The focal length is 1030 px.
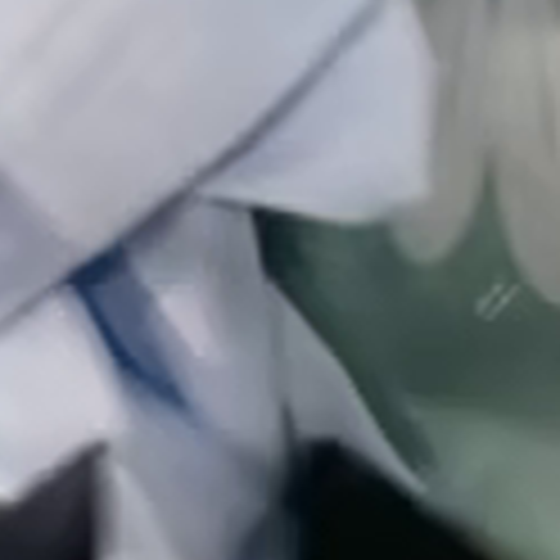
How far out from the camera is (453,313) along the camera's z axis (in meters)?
0.16

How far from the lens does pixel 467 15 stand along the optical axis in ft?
0.43

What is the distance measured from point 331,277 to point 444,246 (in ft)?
0.07

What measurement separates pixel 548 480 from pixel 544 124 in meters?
0.06

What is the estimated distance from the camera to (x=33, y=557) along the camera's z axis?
139mm

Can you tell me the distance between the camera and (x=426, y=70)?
137 mm

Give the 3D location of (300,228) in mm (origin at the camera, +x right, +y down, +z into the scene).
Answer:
(3, -8, 166)

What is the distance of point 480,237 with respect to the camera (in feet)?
0.48

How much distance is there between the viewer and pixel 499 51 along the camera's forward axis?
13.1 centimetres

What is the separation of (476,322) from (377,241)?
19 millimetres

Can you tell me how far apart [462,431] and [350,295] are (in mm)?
28

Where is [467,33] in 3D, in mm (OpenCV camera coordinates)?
(24, -31, 133)

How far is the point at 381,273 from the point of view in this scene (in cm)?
16.1

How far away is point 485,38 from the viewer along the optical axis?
13.2cm

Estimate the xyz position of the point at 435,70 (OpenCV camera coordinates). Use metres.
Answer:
(0.020, -0.027, 0.137)

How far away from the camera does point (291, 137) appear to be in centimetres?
15.3

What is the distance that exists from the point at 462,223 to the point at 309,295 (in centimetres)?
3.4
